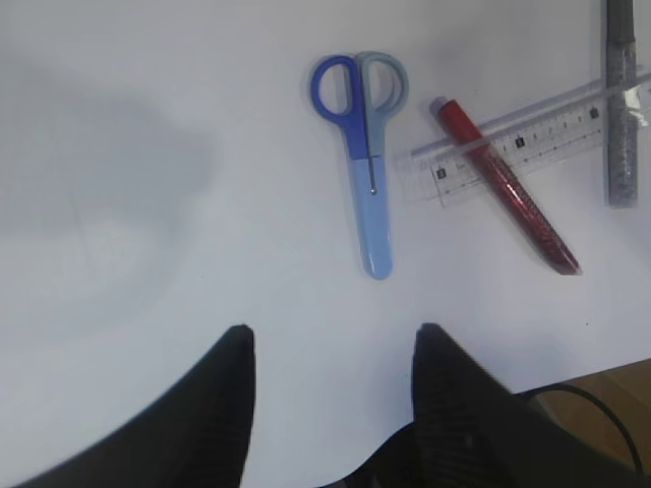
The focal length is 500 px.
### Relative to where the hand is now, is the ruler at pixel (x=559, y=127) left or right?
I'm going with right.

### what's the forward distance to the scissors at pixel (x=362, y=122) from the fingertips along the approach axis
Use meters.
Still 0.169 m.

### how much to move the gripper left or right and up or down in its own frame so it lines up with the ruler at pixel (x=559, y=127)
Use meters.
Move 0.131 m to the right and 0.022 m up.

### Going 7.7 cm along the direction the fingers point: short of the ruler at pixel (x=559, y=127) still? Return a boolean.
true

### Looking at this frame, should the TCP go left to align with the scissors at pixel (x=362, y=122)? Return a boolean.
false

